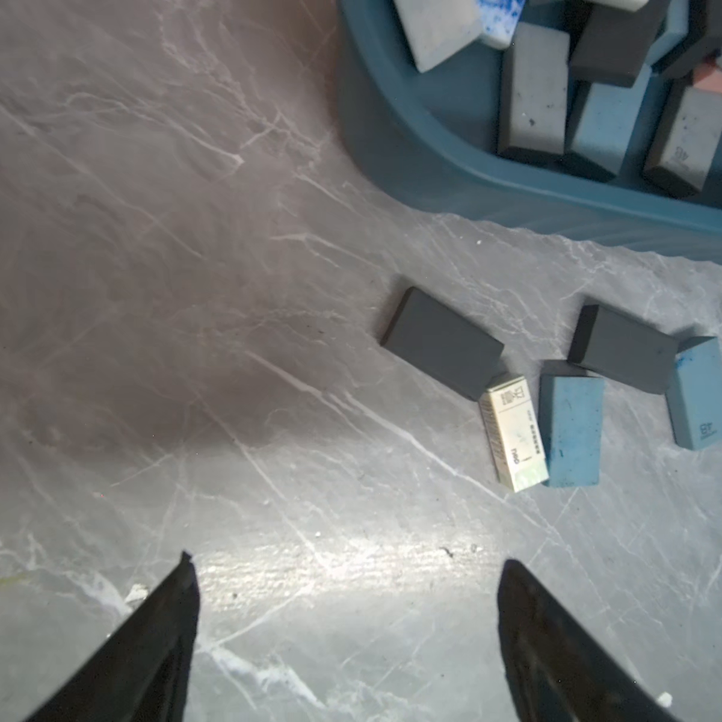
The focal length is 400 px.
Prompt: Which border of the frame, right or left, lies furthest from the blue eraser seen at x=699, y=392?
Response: left

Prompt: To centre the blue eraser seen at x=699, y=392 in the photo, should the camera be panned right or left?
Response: right

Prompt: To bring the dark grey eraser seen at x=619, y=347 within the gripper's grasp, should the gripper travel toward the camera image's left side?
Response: no

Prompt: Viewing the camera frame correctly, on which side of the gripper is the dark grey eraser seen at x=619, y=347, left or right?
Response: right

